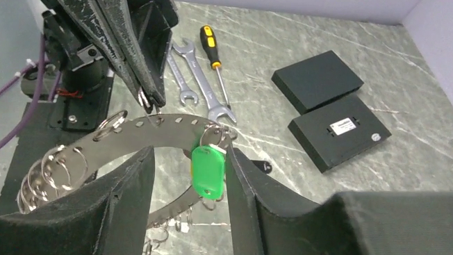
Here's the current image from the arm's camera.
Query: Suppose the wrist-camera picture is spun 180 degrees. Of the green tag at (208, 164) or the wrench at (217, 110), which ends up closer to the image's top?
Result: the green tag
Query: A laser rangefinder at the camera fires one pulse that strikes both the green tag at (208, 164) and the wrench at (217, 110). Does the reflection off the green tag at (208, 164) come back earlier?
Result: yes
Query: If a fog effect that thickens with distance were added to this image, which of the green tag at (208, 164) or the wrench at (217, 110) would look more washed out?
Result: the wrench
